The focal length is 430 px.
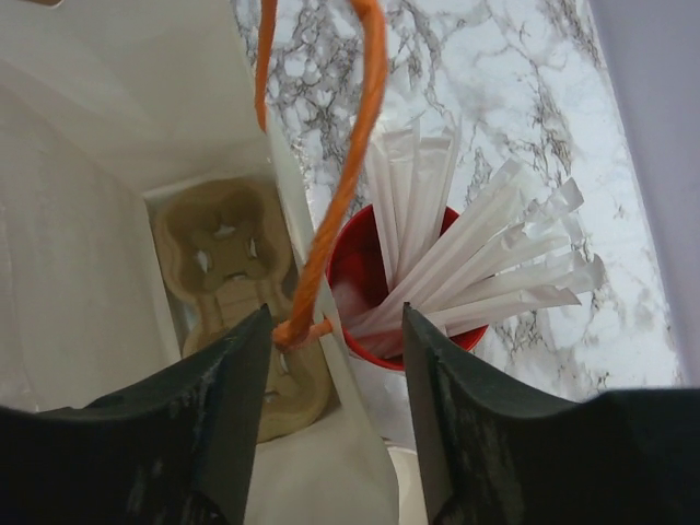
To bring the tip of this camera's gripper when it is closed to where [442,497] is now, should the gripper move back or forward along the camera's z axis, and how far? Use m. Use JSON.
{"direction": "back", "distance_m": 0.067}

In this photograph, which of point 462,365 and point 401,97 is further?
point 401,97

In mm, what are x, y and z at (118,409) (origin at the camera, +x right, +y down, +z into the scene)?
(-38, 24, 69)

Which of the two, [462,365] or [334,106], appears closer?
[462,365]

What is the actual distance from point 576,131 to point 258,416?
473 millimetres

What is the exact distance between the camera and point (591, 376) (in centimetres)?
41.3

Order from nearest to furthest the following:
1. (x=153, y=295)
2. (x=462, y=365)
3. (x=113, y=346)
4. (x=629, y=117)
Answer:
1. (x=462, y=365)
2. (x=113, y=346)
3. (x=153, y=295)
4. (x=629, y=117)

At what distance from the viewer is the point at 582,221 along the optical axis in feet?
1.455

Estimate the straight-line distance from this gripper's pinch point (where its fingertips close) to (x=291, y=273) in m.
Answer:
0.219

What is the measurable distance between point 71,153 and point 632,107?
0.526m

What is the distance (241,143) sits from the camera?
1.004 ft

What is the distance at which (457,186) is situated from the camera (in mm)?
436

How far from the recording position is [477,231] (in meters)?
0.230

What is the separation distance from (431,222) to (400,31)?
308 mm

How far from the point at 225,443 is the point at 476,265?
17.6cm

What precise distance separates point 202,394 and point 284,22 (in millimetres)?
467

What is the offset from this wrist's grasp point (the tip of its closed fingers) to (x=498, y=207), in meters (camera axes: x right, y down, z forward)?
(0.079, -0.049, 0.067)

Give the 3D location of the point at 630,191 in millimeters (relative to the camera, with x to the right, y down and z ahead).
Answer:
(298, -78, 456)

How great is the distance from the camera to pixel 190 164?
12.65 inches

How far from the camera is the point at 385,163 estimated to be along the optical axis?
22.4cm

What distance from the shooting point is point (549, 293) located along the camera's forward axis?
195 mm

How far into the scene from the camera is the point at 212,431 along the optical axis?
8.4 centimetres

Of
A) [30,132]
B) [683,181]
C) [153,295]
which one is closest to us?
[30,132]

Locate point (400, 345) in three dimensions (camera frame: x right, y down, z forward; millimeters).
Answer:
(35, 58, 311)

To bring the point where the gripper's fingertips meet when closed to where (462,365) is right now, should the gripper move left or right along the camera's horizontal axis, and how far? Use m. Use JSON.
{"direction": "right", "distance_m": 0.030}

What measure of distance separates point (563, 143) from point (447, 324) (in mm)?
306

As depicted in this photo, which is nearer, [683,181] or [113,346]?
[113,346]
